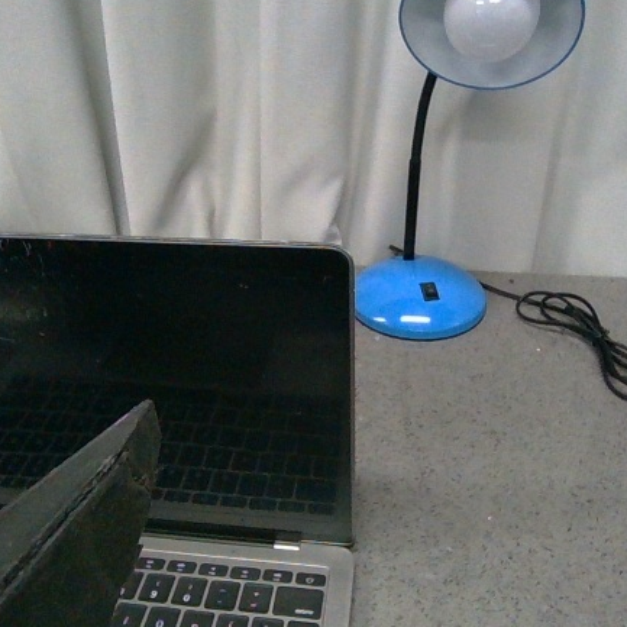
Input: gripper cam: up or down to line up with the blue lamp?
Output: up
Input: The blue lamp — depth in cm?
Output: 35.2 centimetres
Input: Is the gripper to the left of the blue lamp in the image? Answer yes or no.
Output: yes
